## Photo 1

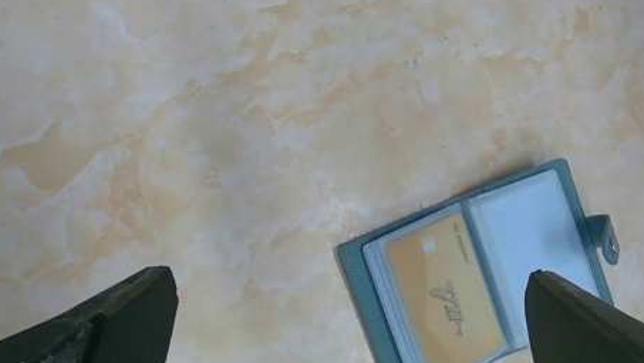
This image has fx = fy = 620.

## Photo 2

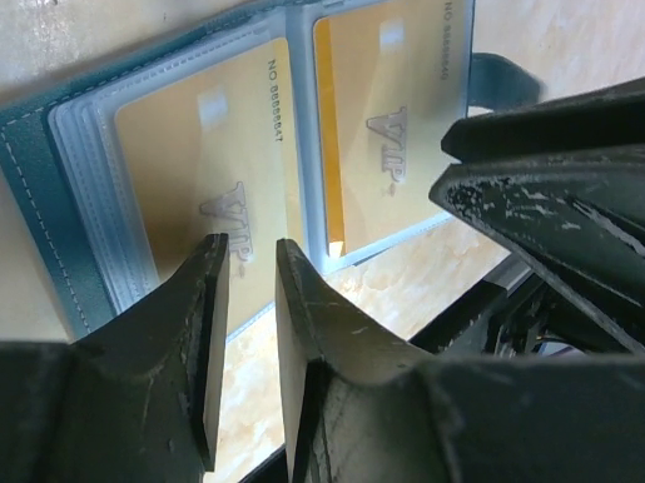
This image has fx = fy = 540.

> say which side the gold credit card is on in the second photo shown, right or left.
Left.
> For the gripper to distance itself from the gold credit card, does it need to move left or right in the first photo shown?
Left.
